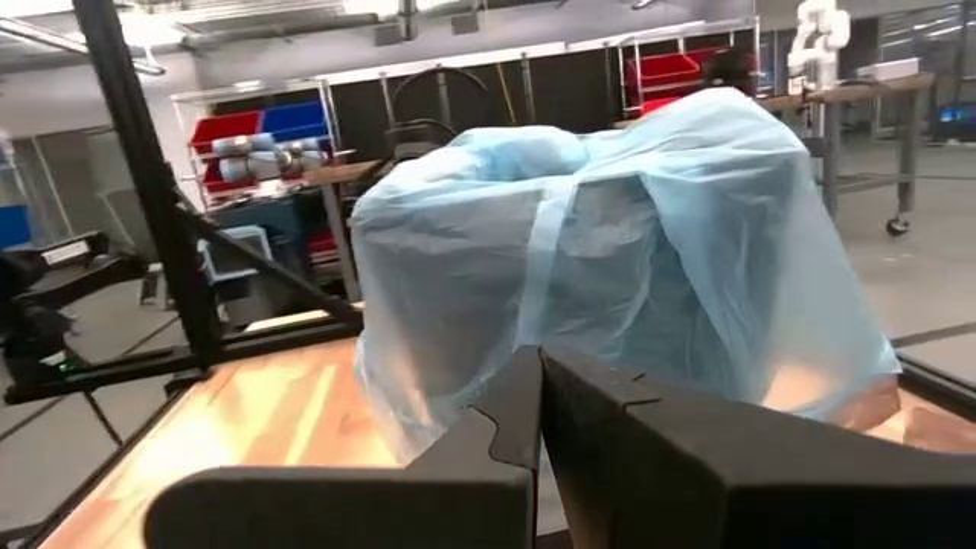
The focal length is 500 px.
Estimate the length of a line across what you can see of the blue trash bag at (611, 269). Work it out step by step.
Physical span ~ 20.3 cm
Opposite edges: (365, 294), (842, 247)
Span in the image = sqrt((842 - 365)**2 + (294 - 247)**2) = 479 px
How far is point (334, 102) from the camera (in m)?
4.176
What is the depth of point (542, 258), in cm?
18.4
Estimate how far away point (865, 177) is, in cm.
365.0
